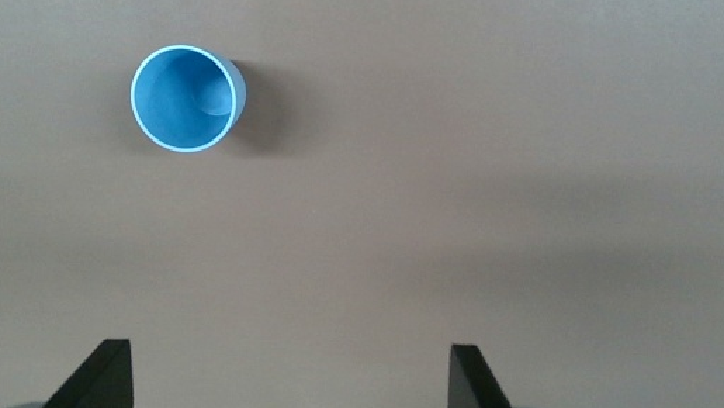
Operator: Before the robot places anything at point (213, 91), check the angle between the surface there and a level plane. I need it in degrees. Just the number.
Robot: 5
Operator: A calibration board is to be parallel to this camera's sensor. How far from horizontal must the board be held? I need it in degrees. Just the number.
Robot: 16
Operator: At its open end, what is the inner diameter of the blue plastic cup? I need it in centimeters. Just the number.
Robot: 7.3
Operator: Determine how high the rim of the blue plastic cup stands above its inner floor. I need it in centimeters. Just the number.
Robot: 10.3
